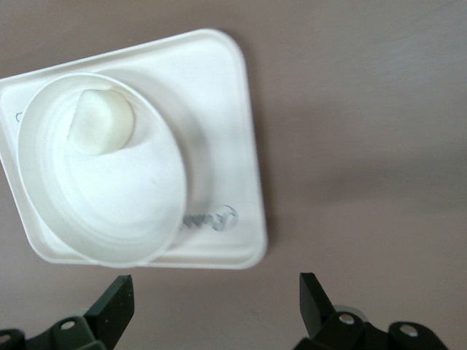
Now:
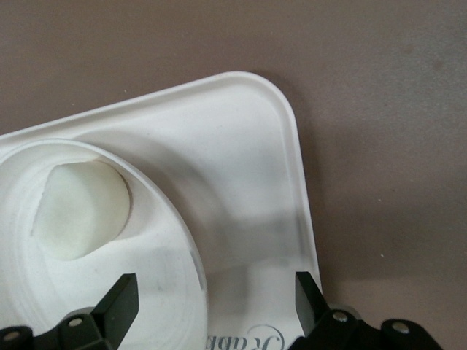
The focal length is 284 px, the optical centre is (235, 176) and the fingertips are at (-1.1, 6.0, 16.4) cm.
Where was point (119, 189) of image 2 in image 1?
[126, 110]
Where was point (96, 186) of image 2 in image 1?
[112, 106]
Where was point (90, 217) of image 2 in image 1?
[109, 125]
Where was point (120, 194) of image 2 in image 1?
[127, 114]
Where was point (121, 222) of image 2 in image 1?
[127, 134]
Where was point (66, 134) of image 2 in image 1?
[88, 70]
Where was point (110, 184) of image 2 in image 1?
[121, 106]
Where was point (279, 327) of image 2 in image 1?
[234, 207]
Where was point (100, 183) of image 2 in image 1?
[114, 104]
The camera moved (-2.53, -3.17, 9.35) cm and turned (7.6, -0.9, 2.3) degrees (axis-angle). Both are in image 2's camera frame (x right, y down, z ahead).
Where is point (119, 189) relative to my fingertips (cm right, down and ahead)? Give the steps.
Match in image 1: (126, 110)
Lens distortion: small
With the camera's turn undone = (126, 110) rotated by (-7.6, 0.9, -2.3) degrees = (132, 153)
Parallax in y = 153 - 189 = -36 px
Pixels from centre = 153 - 176 = -23 px
Depth = (focal length * move down - pixels from centre * move ahead) / parallax = (284 * (-3.17) - (-23) * 9.35) / (-36) = (-900.28 - (-215.05)) / (-36) = -685.23 / (-36) = 19.0 cm
Right of the camera = (x - centre x) * depth / focal length = (119 - 235) * 19.0 / 284 = -7.8 cm
Down from the camera = (y - centre y) * depth / focal length = (189 - 176) * 19.0 / 284 = 0.9 cm
From the fingertips = (right, down, depth) - fingertips = (-7.8, 0.9, 19.0) - (-1.1, 6.0, 16.4) = (-6.7, -5.1, 2.6) cm
Between the fingers? no
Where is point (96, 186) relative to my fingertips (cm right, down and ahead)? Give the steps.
Match in image 1: (112, 106)
Lens distortion: small
With the camera's turn undone = (112, 106) rotated by (-7.6, 0.9, -2.3) degrees = (118, 150)
Parallax in y = 150 - 186 = -36 px
Pixels from centre = 150 - 176 = -26 px
Depth = (focal length * move down - pixels from centre * move ahead) / parallax = (284 * (-3.17) - (-26) * 9.35) / (-36) = (-900.28 - (-243.1)) / (-36) = -657.18 / (-36) = 18.3 cm
Right of the camera = (x - centre x) * depth / focal length = (96 - 235) * 18.3 / 284 = -9.0 cm
Down from the camera = (y - centre y) * depth / focal length = (186 - 176) * 18.3 / 284 = 0.6 cm
From the fingertips = (right, down, depth) - fingertips = (-9.0, 0.6, 18.3) - (-1.1, 6.0, 16.4) = (-7.9, -5.4, 1.9) cm
Between the fingers? no
